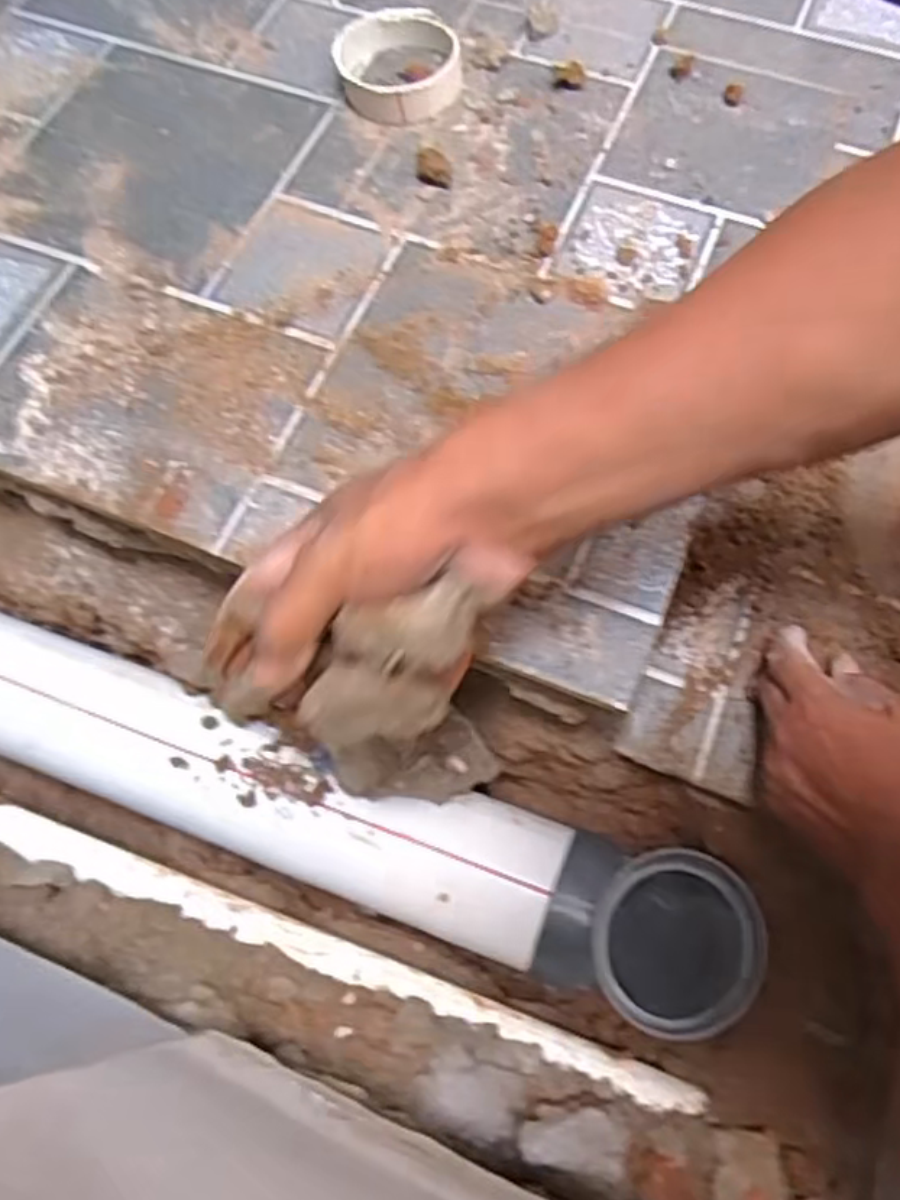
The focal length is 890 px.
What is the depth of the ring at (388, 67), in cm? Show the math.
Endpoints: (332, 67), (463, 67)
Real span ≈ 9.8 cm
Span in the image = 463 - 332 = 131 px
Depth = focal length * real span / span in the image = 890 * 9.8 / 131 = 66.6 cm
